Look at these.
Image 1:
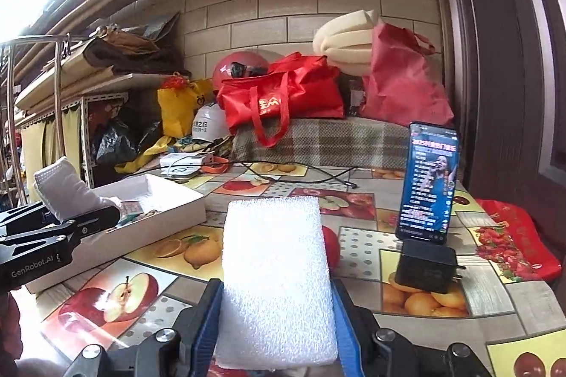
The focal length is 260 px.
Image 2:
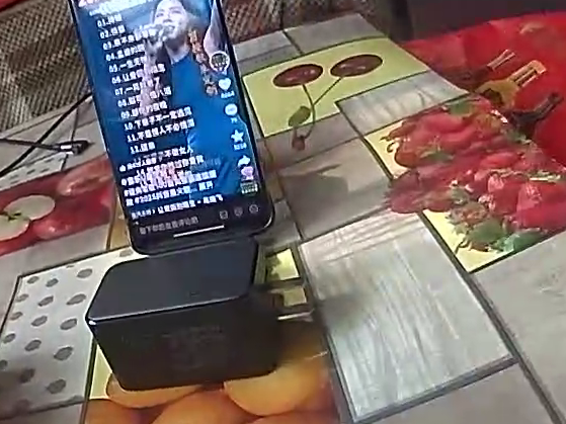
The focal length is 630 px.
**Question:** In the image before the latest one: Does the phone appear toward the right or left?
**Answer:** right

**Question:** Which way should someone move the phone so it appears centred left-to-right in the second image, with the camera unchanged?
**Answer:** right

